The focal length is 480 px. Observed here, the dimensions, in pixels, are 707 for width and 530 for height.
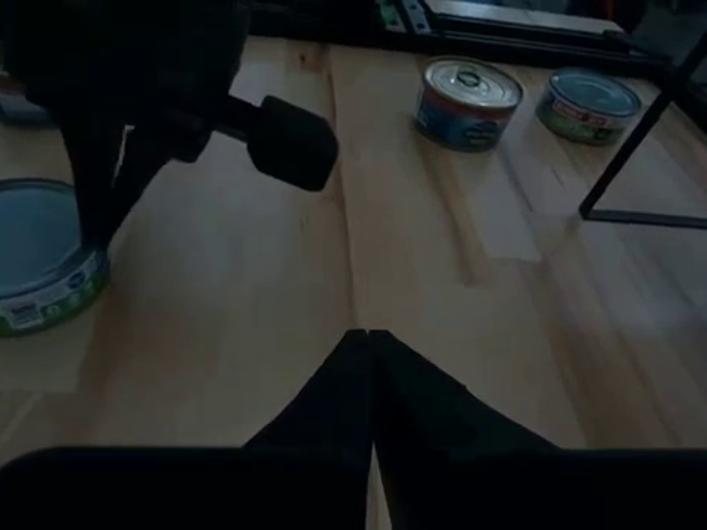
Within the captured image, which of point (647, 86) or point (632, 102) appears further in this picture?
point (647, 86)

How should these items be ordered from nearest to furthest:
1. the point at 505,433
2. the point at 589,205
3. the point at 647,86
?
the point at 505,433
the point at 589,205
the point at 647,86

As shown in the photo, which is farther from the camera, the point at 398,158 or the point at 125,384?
the point at 398,158

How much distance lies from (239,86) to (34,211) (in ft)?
0.762

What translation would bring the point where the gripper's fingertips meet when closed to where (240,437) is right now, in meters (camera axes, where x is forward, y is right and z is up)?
(0.106, -0.056, -0.060)

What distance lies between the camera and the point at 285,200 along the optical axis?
329 millimetres

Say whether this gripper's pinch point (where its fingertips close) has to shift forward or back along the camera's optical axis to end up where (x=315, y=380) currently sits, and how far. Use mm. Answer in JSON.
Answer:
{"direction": "back", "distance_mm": 32}

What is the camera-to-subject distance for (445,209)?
13.83 inches

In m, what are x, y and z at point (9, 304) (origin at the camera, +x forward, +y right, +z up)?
(0.209, -0.158, -0.018)

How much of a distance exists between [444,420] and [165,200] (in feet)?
0.940

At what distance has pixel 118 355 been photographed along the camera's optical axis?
231mm

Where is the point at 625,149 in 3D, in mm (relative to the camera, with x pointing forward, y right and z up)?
(331, 182, 78)

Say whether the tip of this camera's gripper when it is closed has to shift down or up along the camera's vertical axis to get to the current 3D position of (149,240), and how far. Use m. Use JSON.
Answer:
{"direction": "up", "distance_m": 0.034}

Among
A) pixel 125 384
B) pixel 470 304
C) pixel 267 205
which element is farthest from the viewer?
pixel 267 205

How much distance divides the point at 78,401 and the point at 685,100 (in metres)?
0.623

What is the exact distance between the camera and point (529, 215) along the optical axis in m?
0.363

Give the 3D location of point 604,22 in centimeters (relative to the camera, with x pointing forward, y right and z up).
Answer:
(66.1, 33.7, 32.7)

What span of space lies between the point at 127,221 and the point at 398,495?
268 mm

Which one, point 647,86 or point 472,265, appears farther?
point 647,86

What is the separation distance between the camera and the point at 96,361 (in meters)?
0.227

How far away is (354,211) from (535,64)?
35.0cm

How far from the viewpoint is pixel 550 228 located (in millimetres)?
356

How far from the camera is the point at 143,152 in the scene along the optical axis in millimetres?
213

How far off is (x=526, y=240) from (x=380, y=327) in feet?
0.454

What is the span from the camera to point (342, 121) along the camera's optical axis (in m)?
0.409

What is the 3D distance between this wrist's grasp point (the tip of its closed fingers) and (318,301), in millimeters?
169

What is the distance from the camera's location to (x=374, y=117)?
423 mm
